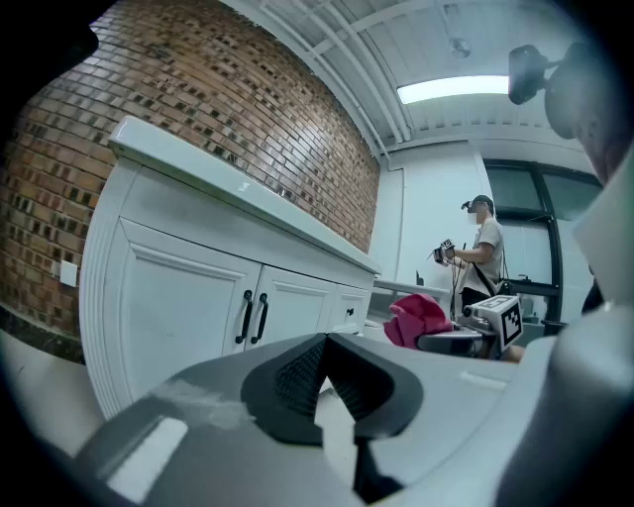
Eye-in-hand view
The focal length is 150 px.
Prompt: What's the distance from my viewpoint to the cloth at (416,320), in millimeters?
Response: Somewhere near 170 mm.

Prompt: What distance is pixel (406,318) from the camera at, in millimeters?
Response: Roughly 179 mm.

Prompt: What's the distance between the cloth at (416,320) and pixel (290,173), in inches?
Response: Straight line: 39.1 in.

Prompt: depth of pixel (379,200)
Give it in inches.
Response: Maybe 73.8 in.

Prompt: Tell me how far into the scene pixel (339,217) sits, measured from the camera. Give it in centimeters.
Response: Depth: 129.1 cm.

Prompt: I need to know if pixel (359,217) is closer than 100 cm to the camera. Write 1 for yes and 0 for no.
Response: 0

